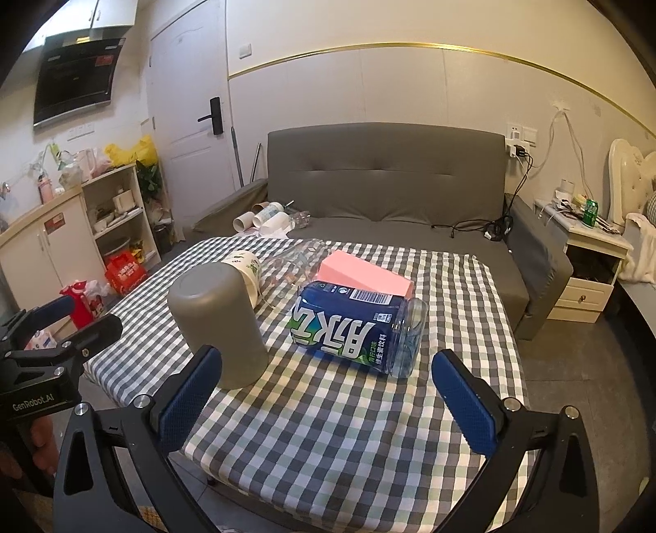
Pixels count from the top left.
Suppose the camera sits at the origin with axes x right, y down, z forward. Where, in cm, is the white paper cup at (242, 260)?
(-10.6, -1.9, 30.3)
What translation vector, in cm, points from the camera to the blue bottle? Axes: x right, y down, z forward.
(3.7, 4.1, 18.4)
